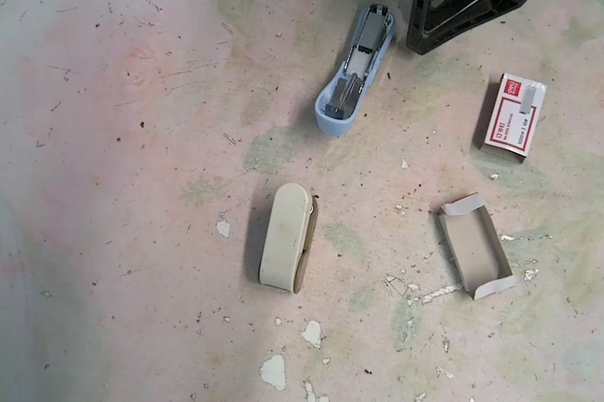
[INFO] the red-and-white box distance from lens: 272 mm
[INFO] the red-and-white box width: 31 mm
[INFO] longest side of the red-and-white box: 53 mm
